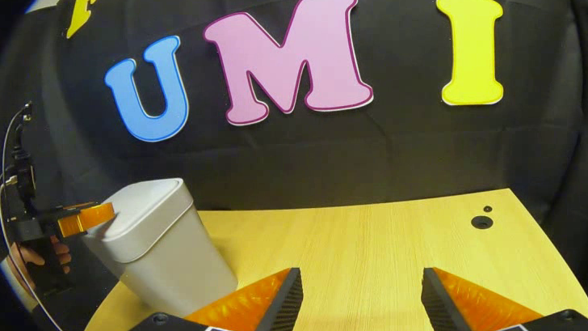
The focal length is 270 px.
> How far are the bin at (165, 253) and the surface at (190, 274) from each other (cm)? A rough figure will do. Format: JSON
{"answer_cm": 7}
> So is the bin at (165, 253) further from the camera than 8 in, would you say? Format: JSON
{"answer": true}
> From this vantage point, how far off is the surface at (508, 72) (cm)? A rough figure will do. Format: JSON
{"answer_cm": 43}
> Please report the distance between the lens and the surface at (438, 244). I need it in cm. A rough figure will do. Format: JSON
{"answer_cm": 49}
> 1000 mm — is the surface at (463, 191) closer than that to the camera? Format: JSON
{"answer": true}
